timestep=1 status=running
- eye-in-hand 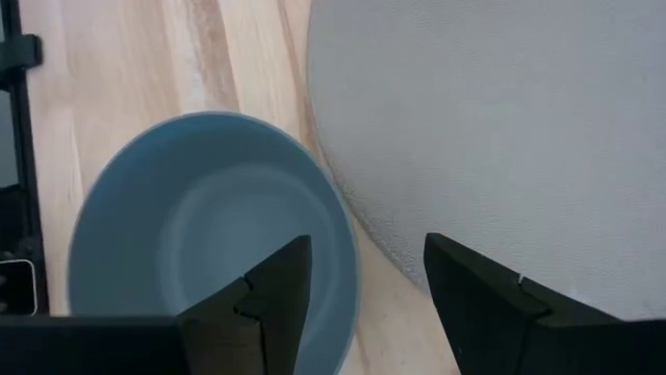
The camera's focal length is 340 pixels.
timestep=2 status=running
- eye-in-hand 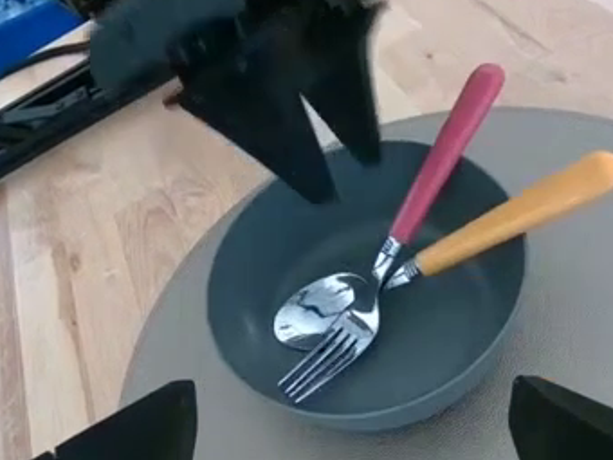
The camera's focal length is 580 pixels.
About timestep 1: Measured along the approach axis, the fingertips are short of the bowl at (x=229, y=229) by 10.0 cm.
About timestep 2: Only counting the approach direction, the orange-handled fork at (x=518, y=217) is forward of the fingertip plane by 16.1 cm.
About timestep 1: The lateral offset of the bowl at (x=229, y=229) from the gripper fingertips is 8.0 cm left.
